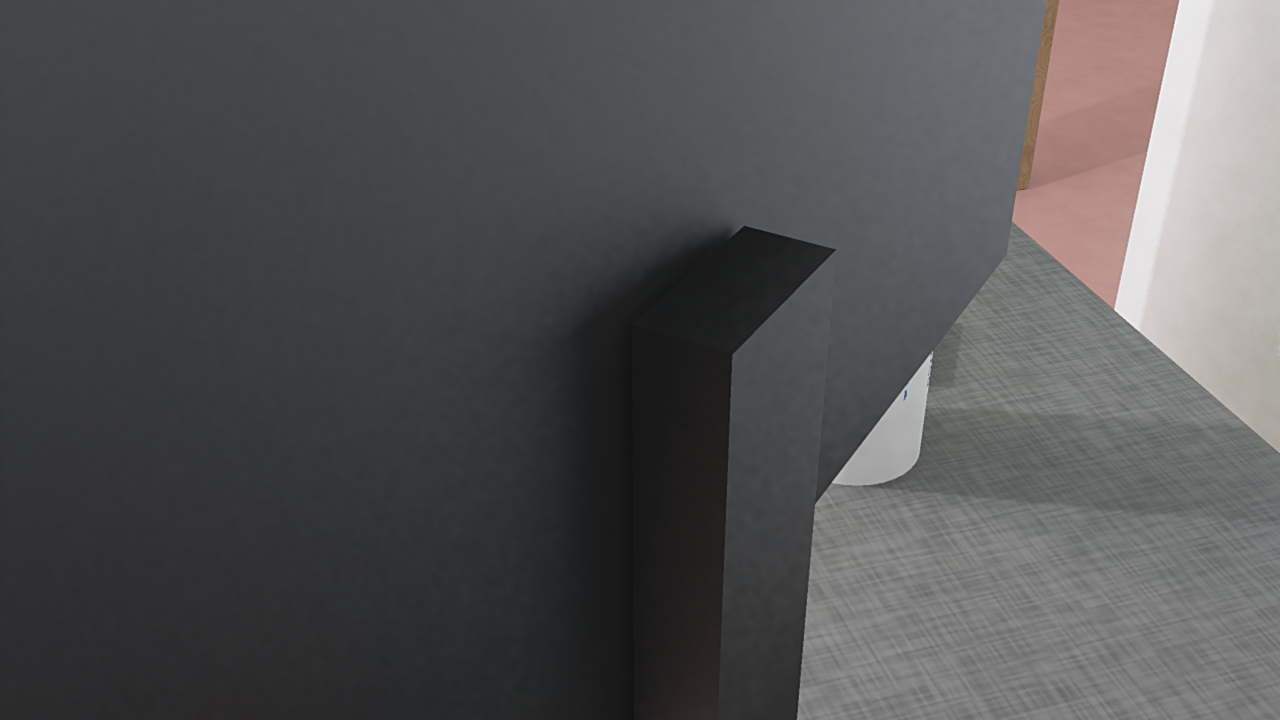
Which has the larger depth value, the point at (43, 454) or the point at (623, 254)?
point at (623, 254)

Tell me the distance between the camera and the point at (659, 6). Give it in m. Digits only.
0.283

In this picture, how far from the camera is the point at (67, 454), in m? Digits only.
0.180

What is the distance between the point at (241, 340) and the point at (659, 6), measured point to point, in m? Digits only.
0.123

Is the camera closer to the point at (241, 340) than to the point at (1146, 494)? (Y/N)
Y

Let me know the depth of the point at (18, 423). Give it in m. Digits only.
0.171

